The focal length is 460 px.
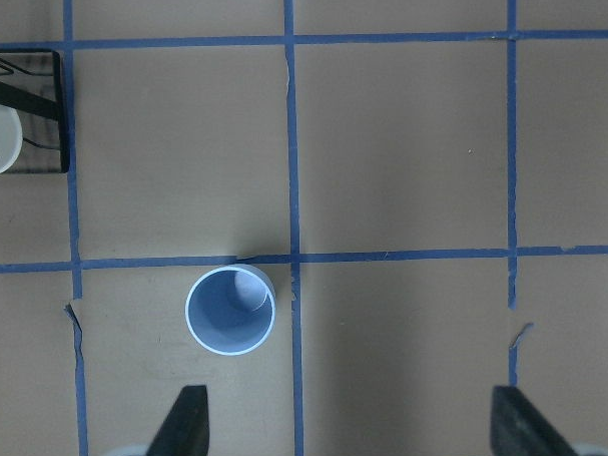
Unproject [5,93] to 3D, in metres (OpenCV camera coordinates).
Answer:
(-0.260, -0.117, 0.408)

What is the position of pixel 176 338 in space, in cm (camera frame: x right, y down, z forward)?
(-14.1, 12.2, 51.7)

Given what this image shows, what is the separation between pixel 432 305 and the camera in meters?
0.513

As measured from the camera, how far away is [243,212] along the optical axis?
51.2cm

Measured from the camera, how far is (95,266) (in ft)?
1.688

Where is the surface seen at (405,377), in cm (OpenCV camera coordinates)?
(11.3, 16.7, 51.6)

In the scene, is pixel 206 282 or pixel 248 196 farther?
pixel 248 196

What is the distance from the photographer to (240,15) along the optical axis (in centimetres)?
50.5

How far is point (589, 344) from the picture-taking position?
51.4 cm

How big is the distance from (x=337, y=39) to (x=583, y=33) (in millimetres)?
271

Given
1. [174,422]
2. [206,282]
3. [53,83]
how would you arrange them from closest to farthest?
[174,422]
[206,282]
[53,83]

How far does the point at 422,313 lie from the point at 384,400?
0.350 ft

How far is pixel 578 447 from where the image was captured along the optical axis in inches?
20.38

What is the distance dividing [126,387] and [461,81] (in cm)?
50.0

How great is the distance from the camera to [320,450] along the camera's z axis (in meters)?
0.519

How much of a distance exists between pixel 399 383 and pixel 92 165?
1.360 feet

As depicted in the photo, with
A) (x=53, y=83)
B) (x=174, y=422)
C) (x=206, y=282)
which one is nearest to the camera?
(x=174, y=422)

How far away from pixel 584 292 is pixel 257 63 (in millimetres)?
440

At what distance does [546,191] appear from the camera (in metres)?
0.509

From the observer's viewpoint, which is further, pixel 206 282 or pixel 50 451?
pixel 50 451

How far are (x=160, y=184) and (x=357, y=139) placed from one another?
0.221 m

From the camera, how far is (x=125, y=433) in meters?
0.520
